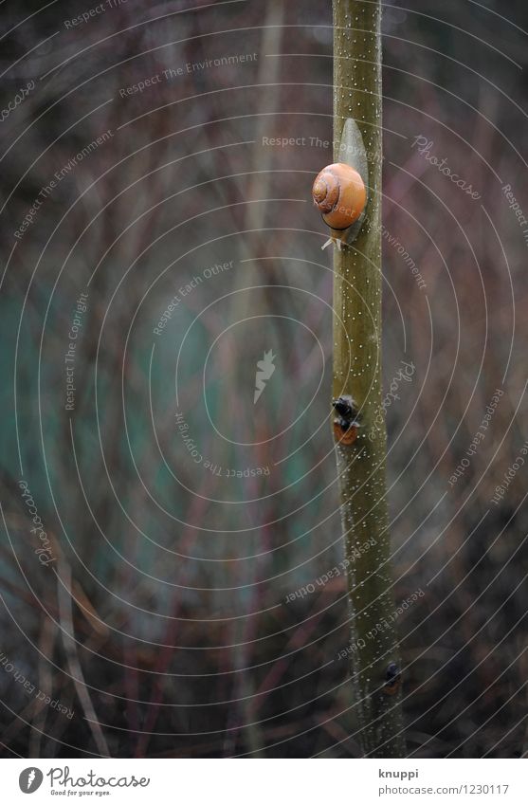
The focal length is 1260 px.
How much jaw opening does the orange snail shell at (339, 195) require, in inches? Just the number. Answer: 0.8
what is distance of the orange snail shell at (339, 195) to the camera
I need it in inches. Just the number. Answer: 14.9
